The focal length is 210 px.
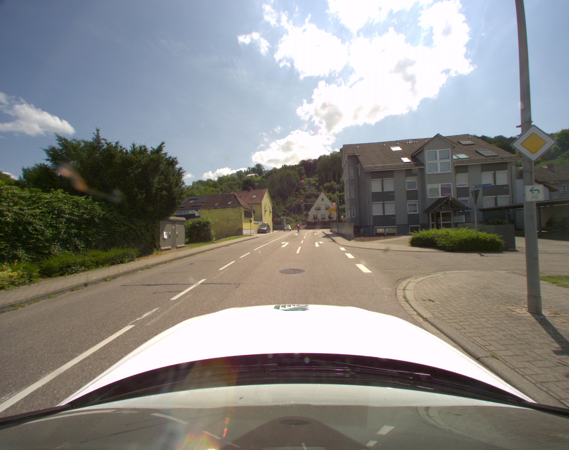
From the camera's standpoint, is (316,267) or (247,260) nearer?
(316,267)

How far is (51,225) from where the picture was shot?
733 centimetres

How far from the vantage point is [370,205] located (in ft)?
79.8

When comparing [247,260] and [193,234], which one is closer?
[247,260]

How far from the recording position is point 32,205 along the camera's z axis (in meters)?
6.76

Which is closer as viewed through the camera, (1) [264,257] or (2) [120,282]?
(2) [120,282]

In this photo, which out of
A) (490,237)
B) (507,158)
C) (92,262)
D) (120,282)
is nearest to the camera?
(120,282)

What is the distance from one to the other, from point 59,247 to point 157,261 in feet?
10.7

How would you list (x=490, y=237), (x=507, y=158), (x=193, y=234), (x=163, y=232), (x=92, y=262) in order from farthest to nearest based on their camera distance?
(x=507, y=158), (x=193, y=234), (x=163, y=232), (x=490, y=237), (x=92, y=262)

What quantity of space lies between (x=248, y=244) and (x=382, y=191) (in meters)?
16.3

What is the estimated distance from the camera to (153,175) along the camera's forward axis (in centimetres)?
1128

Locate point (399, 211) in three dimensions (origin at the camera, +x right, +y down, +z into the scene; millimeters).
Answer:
(12471, -1401, 23858)

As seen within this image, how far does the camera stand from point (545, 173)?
37244 millimetres

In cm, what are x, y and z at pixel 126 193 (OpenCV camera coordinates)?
(-780, -142, 1023)

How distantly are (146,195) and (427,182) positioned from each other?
2556cm

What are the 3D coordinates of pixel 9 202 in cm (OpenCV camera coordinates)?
(-814, -61, 622)

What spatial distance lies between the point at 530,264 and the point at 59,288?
14590mm

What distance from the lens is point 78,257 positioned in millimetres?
7806

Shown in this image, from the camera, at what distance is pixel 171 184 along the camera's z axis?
1217 cm

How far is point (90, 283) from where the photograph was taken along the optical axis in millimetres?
6520

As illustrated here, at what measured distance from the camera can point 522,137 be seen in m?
3.32

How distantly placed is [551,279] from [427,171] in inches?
827

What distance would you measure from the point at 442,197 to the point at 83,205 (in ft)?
93.0
